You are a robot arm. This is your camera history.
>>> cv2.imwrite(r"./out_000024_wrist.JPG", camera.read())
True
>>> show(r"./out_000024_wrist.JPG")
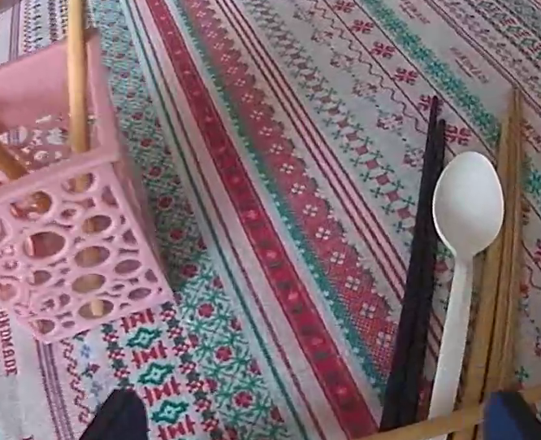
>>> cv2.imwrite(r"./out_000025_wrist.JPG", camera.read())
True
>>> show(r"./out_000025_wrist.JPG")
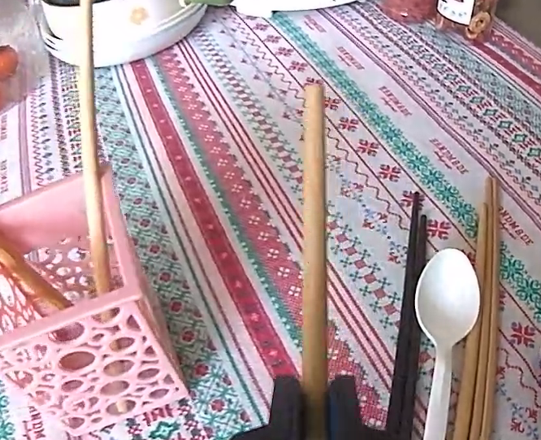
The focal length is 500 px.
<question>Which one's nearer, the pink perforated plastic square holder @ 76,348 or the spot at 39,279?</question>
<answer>The pink perforated plastic square holder @ 76,348.</answer>
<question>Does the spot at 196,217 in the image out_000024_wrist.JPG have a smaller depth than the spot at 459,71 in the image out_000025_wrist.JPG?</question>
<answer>Yes.</answer>
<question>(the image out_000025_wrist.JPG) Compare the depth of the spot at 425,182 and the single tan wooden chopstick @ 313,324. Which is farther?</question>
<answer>The spot at 425,182.</answer>
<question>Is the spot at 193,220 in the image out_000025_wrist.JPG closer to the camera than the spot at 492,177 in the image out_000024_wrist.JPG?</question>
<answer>No.</answer>
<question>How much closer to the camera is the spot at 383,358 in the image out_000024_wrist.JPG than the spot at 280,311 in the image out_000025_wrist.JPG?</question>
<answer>7.0 cm.</answer>
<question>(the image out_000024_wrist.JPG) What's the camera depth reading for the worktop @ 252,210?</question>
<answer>About 24.5 cm.</answer>
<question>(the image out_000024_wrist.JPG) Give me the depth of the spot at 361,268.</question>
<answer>About 22.4 cm.</answer>
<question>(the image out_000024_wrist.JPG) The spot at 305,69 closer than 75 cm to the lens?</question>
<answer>Yes.</answer>
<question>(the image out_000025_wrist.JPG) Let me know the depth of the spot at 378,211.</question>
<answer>About 31.2 cm.</answer>
